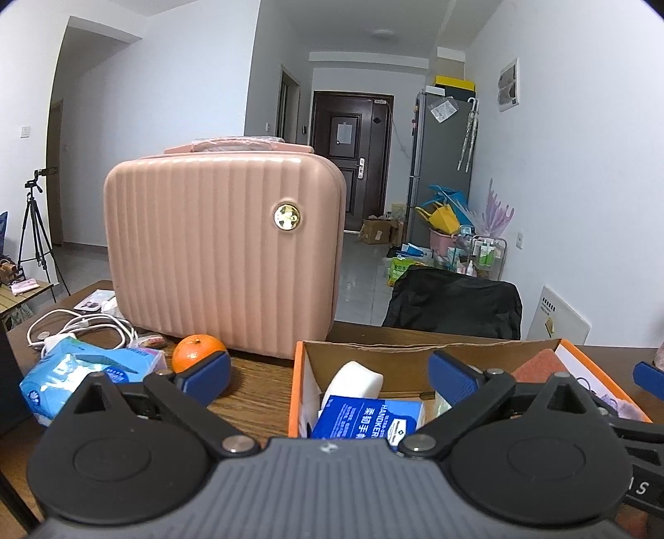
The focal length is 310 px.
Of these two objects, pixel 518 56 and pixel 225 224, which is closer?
pixel 225 224

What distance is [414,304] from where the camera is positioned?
1.11m

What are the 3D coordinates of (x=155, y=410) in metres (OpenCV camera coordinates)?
(-0.056, 0.042, 0.081)

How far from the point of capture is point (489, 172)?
2.11m

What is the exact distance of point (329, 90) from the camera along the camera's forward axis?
3989 mm

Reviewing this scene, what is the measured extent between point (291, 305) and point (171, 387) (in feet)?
0.79

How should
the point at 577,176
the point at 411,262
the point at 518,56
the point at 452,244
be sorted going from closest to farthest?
the point at 577,176 → the point at 518,56 → the point at 452,244 → the point at 411,262

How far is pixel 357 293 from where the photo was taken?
8.666 ft

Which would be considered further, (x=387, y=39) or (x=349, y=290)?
(x=387, y=39)

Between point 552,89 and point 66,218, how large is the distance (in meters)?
4.89

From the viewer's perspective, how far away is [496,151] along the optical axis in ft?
6.32

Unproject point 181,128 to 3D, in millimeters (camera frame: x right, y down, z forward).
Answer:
(-1346, -1344, 2334)

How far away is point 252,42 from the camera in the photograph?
2.01 meters

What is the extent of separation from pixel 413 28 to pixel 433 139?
1.49m

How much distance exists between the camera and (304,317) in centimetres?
32.7

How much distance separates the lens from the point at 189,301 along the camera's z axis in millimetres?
339

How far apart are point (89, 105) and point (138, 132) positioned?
1.05m

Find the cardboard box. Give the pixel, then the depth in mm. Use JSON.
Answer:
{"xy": [297, 386], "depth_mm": 222}
